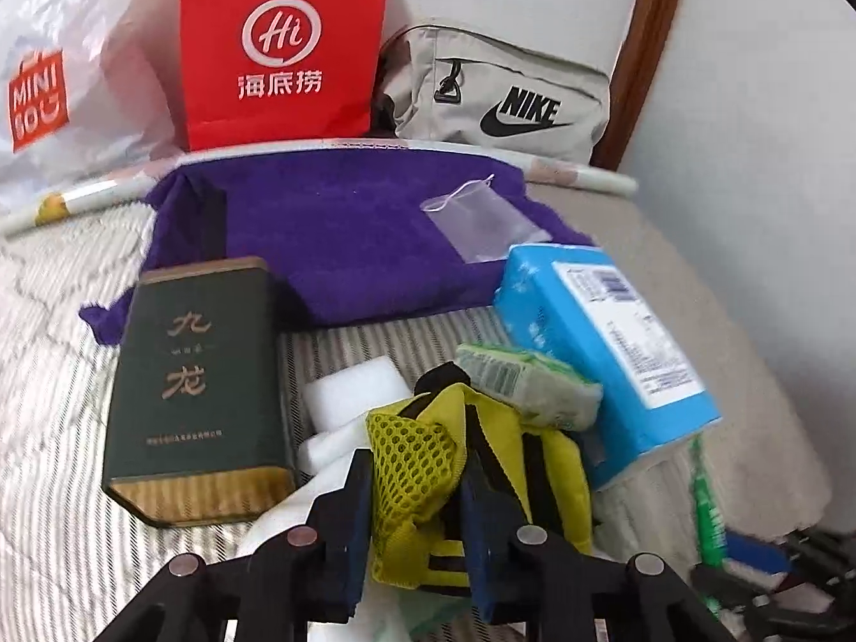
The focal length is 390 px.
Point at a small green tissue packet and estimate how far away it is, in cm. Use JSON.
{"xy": [523, 372], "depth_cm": 16.2}
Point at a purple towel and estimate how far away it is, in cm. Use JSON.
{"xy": [325, 225], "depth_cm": 31.4}
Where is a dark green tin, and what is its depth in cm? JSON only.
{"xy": [198, 391], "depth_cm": 13.6}
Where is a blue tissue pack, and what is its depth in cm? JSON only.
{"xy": [600, 340], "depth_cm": 20.0}
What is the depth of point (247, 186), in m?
0.328
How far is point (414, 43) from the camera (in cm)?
36.5
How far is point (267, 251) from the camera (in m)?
0.281
